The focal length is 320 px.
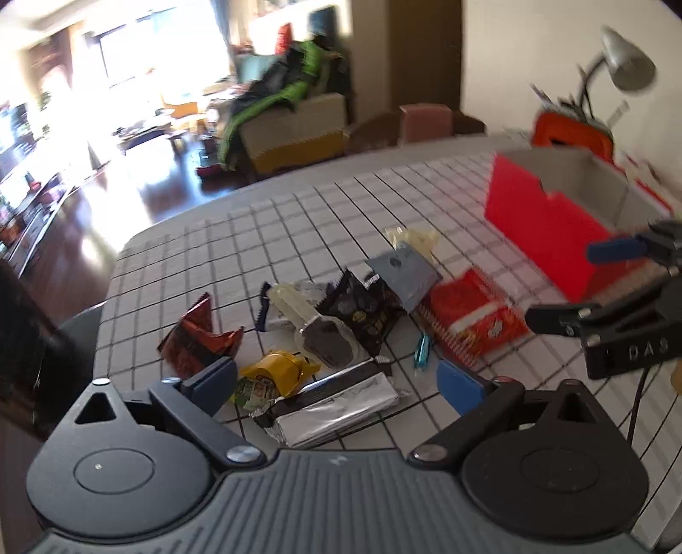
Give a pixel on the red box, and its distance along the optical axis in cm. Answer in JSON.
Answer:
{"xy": [550, 222], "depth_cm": 31.8}

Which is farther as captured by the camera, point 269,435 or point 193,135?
point 193,135

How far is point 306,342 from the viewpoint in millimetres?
292

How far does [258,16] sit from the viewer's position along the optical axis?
272.0cm

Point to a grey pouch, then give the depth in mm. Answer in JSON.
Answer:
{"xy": [405, 272], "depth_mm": 292}

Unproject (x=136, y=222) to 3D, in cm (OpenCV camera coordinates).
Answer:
(-157.9, -48.5, 212.6)

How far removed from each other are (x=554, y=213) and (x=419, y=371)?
24.8 centimetres

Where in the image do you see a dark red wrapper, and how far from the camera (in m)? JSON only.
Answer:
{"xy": [196, 340], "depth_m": 0.257}

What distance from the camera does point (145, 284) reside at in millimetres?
393

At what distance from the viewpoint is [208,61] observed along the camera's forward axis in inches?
129.75

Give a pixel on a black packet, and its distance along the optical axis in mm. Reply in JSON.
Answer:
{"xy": [366, 310], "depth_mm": 282}

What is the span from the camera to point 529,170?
41.5 centimetres

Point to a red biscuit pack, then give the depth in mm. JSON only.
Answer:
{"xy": [473, 318], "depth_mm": 279}

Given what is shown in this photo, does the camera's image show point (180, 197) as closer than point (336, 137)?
No

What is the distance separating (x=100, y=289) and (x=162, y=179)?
4.893 ft

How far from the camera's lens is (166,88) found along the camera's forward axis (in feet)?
10.676

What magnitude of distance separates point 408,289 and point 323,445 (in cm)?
15.3

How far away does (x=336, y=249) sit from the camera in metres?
0.411

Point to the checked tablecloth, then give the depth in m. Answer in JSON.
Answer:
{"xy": [264, 230], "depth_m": 0.456}

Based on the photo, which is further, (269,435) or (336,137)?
(336,137)

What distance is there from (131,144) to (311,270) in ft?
10.543

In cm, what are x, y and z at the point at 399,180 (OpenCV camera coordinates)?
(11.0, -18.2, 53.7)

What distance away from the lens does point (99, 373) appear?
0.945 feet
